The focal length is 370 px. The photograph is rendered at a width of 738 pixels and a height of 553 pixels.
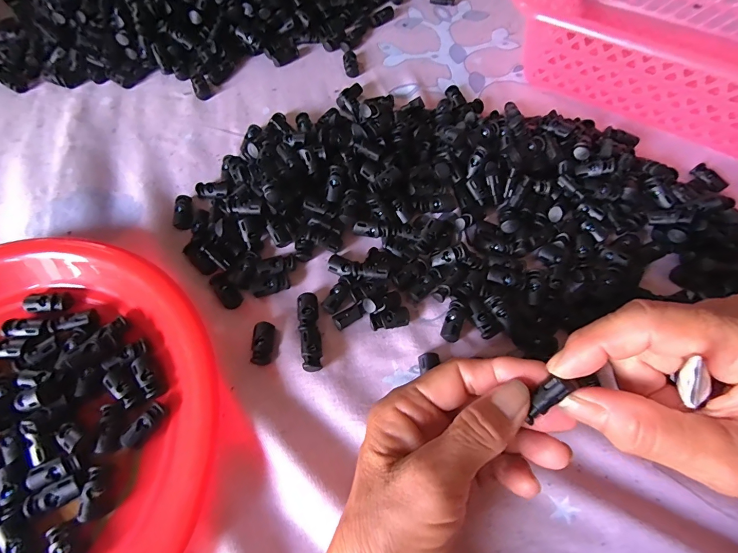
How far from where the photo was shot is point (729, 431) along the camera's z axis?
143 mm

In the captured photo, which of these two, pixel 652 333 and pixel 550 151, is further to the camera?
pixel 550 151

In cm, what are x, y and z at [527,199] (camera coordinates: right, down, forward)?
(12.5, -6.1, 29.1)

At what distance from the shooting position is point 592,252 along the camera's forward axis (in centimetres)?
27.4

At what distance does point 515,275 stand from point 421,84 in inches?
8.60

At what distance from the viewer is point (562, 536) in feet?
0.678

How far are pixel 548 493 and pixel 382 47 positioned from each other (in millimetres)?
412

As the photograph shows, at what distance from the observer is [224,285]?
0.268m

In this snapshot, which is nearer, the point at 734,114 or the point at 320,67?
the point at 734,114

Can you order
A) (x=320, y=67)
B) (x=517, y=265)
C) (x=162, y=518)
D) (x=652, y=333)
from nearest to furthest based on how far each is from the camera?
(x=652, y=333)
(x=162, y=518)
(x=517, y=265)
(x=320, y=67)

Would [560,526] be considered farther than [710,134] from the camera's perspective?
No

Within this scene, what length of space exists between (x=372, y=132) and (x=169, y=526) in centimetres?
28.3

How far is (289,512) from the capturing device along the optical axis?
0.213 meters

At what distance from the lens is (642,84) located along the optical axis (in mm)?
294

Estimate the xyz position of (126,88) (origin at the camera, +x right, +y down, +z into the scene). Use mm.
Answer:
(-235, -182, 356)

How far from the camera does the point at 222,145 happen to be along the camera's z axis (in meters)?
0.329

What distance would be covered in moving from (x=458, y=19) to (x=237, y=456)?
1.514ft

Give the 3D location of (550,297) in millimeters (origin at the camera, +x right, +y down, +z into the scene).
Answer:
(128, 15, 260)

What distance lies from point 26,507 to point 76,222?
193 mm

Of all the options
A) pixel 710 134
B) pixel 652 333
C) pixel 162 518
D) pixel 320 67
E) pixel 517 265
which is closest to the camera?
pixel 652 333

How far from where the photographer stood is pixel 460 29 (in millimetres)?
395

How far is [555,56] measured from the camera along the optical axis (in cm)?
31.6

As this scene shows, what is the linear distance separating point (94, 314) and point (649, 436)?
0.321m
